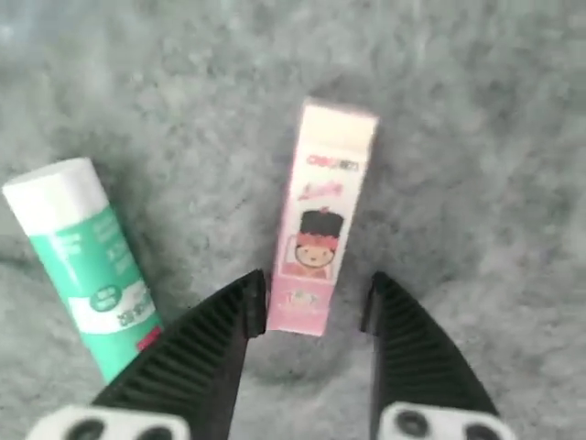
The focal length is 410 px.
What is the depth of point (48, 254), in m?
0.102
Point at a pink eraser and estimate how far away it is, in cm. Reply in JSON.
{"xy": [336, 133], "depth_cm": 8.9}
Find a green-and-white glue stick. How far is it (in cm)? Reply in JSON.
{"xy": [59, 205], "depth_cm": 10.0}
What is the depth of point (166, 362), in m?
0.092
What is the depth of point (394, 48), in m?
0.098
